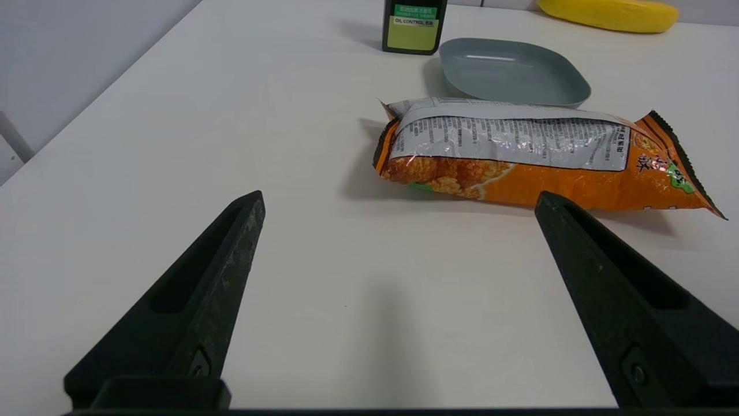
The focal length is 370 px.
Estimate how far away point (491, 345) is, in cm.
18.4
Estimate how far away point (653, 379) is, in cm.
7.1
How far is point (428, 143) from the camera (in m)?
0.23
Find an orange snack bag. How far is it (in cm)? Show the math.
Pixel: (537, 156)
Endpoints: (377, 145), (691, 165)
Size in the image = sqrt((691 - 377)**2 + (165 - 145)**2) = 315 px
Actual size ~ 21.1 cm
Distance from the camera = focal length * actual size / size in the image = 370 * 21.1 / 315 = 24.8 cm
